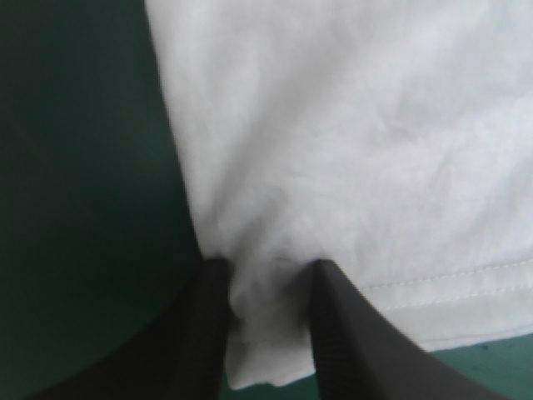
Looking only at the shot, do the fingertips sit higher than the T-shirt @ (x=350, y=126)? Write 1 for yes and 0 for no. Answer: 0
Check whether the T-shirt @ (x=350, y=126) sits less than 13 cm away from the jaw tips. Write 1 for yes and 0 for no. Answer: 1
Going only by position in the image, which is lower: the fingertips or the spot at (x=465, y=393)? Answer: the spot at (x=465, y=393)
